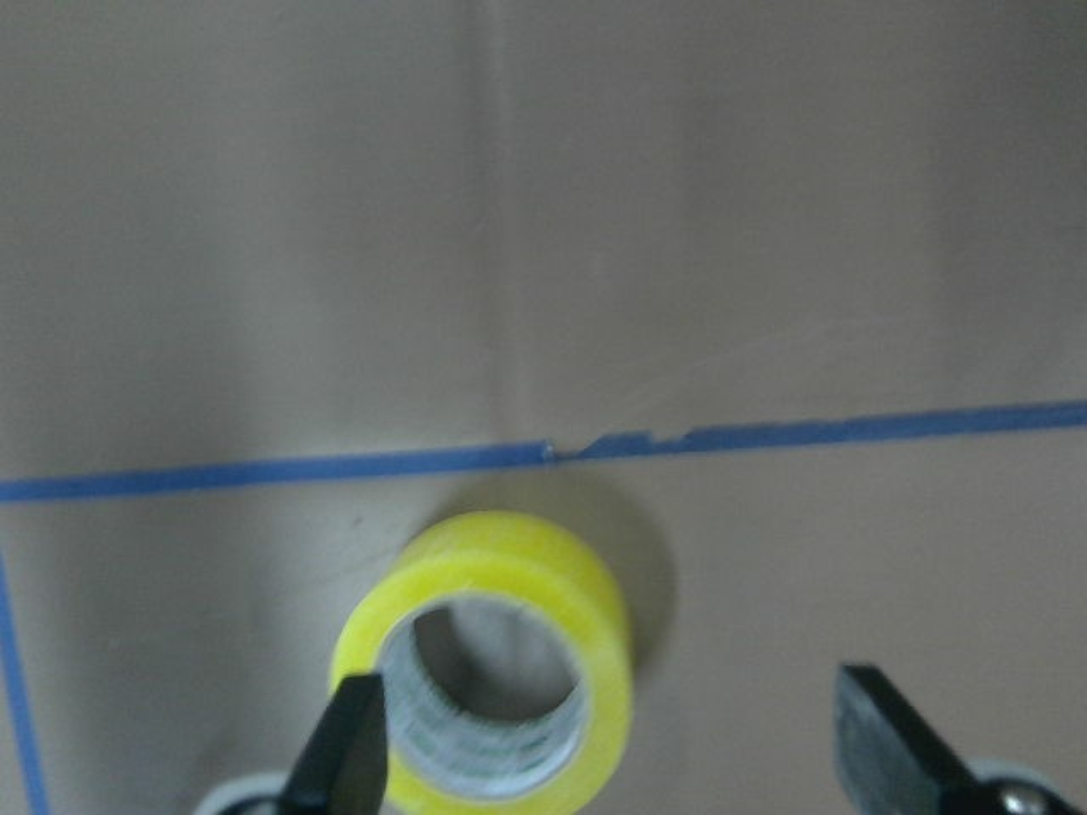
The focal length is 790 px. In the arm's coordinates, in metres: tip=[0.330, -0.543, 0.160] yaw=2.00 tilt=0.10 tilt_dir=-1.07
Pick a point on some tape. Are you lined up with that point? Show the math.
Tape: pixel (459, 763)
Where the gripper would land: (618, 514)
Gap right in the image ≈ -0.062 m
Gap up in the image ≈ -0.095 m
Image right, in the arm's axes = (cos(yaw), sin(yaw)) = (cos(2.00), sin(2.00)) = (-0.416, 0.909)
Image up, in the arm's axes = (-sin(yaw), cos(yaw)) = (-0.909, -0.416)
Move = gap right * image right + gap up * image up = -0.062 * (-0.416, 0.909) + (-0.095) * (-0.909, -0.416) = (0.112, -0.017) m
New position = tip + move = (0.330, -0.543) + (0.112, -0.017) = (0.442, -0.560) m
Length of the move = sqrt(0.112^2 + (-0.017)^2) = 0.113 m
Lined up (within 0.02 m)? 0.113 >= 0.02, so no
